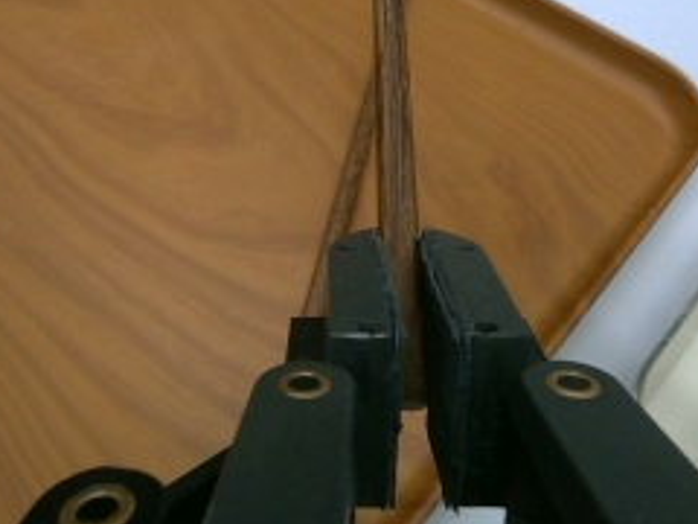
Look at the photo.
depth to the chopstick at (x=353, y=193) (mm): 204
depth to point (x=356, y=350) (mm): 79
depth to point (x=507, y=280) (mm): 191
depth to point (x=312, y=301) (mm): 184
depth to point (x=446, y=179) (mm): 210
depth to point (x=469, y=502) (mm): 81
